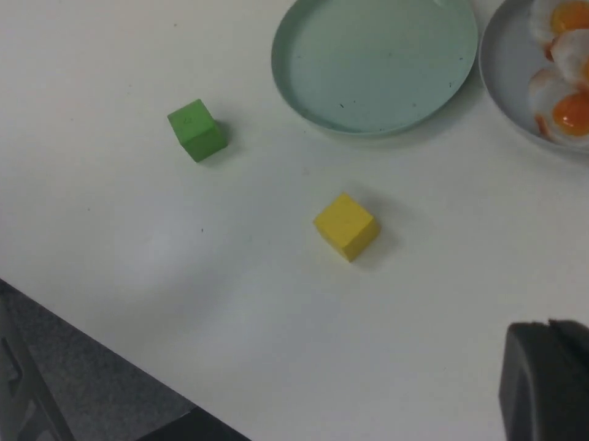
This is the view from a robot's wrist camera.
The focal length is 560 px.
* **object width the yellow block seen at (348, 225):** 1.7 in
* **the green block seen at (197, 132) - width:** 1.4 in
* **viewer distance to the green block seen at (197, 132):** 19.2 in
